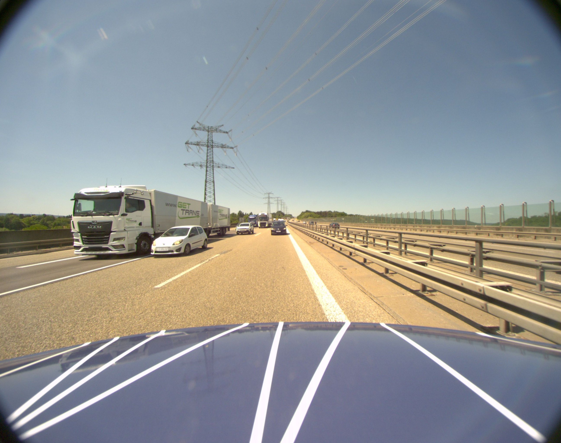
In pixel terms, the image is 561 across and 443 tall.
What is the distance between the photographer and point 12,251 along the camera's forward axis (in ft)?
39.7

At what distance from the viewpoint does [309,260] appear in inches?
335

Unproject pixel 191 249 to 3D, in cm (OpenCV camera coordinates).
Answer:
(-470, 132, 1028)

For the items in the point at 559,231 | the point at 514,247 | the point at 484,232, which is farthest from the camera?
the point at 484,232

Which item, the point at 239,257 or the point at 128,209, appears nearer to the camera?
the point at 239,257

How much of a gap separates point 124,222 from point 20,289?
409 centimetres

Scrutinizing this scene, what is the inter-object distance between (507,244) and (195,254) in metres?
23.6

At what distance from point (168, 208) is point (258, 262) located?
8221mm

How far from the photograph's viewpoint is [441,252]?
247 inches

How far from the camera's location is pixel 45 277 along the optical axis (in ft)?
22.4

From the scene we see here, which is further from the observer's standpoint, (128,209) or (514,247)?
(514,247)

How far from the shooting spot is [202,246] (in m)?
11.7

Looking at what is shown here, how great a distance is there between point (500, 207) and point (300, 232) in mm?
22447

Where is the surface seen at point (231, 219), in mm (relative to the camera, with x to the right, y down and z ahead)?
(-7096, -539, 27782)

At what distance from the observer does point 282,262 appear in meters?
8.29

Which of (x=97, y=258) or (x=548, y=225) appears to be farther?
(x=548, y=225)

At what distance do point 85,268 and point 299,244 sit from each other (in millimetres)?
11159

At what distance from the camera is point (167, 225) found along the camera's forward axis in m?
12.5

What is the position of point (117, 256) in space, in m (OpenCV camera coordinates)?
(-7.61, 1.51, 9.14)

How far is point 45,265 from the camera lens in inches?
351

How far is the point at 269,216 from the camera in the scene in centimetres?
5246

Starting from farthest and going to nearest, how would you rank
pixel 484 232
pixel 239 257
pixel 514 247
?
pixel 484 232
pixel 514 247
pixel 239 257

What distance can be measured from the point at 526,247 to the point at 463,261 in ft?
45.3
